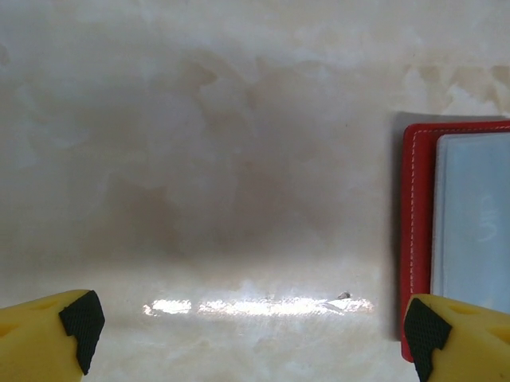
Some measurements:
Which of the image's two halves, right or left, should you print if you want the blue credit card near (472, 199) out of the print?
A: right B: left
B

Nudging the blue credit card near (472, 199) sideways with fingers on its left side in the camera's view: away from the gripper or toward the gripper?
A: away from the gripper B: toward the gripper
A

